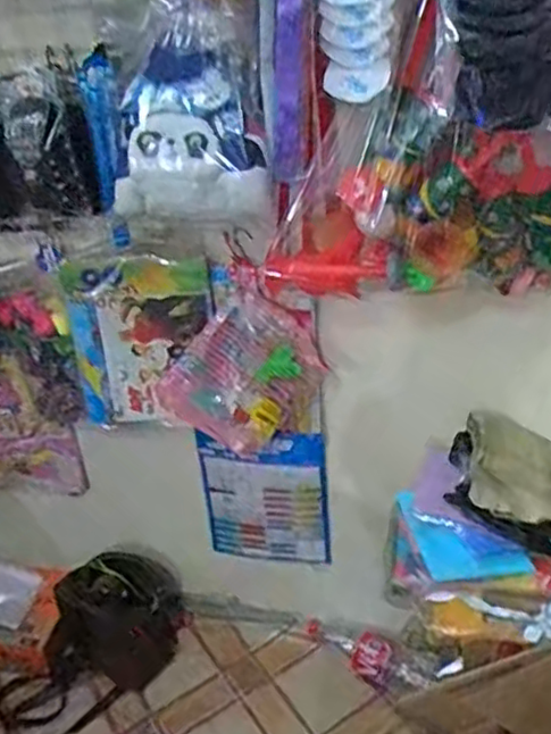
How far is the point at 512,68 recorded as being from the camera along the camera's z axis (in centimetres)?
85.2

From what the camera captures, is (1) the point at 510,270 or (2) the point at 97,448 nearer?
(1) the point at 510,270

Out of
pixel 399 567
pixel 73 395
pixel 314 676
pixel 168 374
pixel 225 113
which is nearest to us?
pixel 225 113

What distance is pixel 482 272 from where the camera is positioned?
38.91 inches

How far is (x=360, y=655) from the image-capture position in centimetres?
157.8

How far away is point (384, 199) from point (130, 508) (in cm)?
97.9

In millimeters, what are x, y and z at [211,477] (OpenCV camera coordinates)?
(-124, 216, 1480)

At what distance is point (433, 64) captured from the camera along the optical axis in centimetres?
84.6

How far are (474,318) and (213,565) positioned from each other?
0.825m

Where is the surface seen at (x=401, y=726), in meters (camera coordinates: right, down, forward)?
(0.248, 0.705, 1.498)

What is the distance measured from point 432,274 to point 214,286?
417 millimetres

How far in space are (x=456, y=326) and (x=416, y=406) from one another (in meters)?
0.186

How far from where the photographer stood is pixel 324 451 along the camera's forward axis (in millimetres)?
1387

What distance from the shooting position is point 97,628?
171.0 centimetres

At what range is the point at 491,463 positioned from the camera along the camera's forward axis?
1.198m

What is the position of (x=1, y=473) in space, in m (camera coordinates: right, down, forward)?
(-0.572, 0.221, 1.588)

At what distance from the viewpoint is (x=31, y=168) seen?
3.552 ft

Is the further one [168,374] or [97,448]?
[97,448]

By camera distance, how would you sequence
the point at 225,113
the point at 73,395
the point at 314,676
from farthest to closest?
the point at 314,676
the point at 73,395
the point at 225,113

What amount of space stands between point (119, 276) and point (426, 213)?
1.739 ft

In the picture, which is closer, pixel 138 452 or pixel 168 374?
pixel 168 374

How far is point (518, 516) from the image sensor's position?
1.148 m

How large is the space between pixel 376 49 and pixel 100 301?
62.6cm
